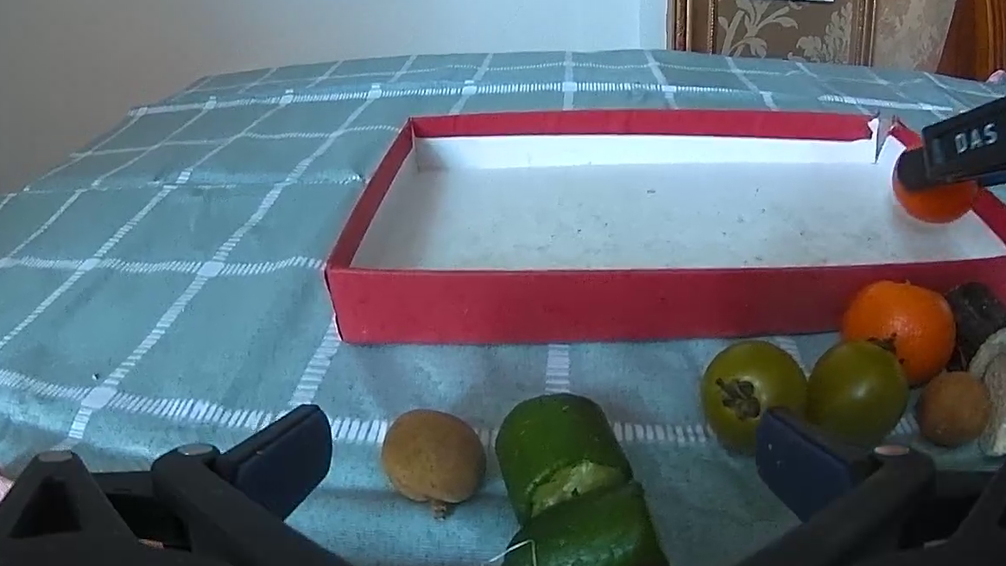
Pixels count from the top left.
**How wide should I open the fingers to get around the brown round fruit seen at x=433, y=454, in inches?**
1.2

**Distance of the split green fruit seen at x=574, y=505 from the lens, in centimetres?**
14.2

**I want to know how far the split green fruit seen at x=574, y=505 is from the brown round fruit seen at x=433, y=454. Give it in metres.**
0.044

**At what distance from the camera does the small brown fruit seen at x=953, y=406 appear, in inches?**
6.8

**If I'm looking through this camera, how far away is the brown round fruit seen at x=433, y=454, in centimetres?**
16.5

